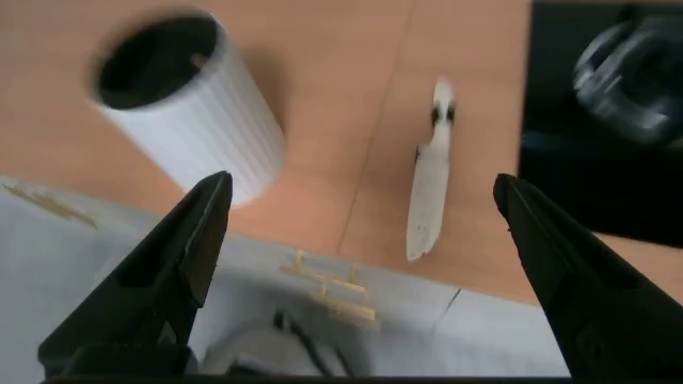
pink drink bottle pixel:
No pink drink bottle in view
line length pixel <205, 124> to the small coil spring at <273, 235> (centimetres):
No small coil spring in this image
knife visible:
1
